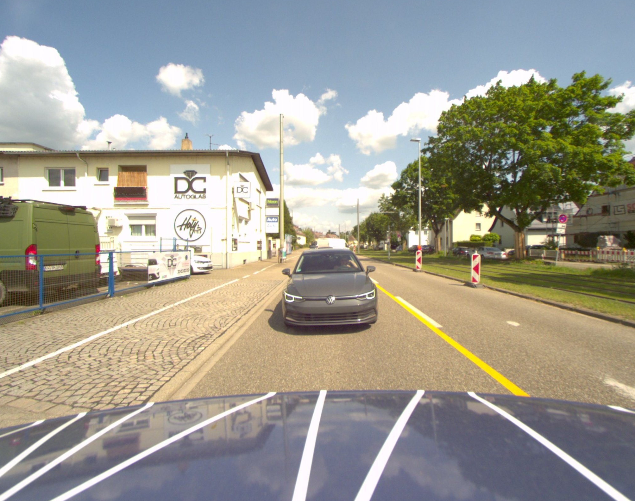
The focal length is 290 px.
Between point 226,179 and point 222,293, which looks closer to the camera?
point 222,293

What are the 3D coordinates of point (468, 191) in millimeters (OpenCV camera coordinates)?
(13269, -5184, 24914)

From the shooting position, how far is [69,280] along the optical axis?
7.83 m

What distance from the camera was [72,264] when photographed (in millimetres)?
7948

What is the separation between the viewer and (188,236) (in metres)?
18.1

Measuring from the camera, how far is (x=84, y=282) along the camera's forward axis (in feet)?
23.9

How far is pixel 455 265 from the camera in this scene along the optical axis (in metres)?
22.6

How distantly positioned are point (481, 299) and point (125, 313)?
9489 millimetres

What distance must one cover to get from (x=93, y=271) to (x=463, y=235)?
6253cm

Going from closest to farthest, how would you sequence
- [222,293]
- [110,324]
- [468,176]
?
1. [110,324]
2. [222,293]
3. [468,176]

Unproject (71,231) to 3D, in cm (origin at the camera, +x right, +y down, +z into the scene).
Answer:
(-660, -50, 791)

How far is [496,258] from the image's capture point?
26451mm

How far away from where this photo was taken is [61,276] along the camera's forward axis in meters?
7.62

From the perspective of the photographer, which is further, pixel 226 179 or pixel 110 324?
pixel 226 179

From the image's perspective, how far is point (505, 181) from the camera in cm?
2450

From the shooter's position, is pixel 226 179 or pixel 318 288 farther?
pixel 226 179

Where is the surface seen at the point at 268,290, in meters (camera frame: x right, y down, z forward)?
(-1.76, 1.46, 10.63)

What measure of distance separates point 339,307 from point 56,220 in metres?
7.79

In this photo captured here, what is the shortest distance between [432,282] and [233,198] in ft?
41.7

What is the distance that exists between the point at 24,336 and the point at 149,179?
15011mm

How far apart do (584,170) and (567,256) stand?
14334mm

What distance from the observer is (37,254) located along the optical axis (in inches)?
277

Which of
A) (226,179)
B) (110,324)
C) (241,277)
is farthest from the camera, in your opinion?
(226,179)
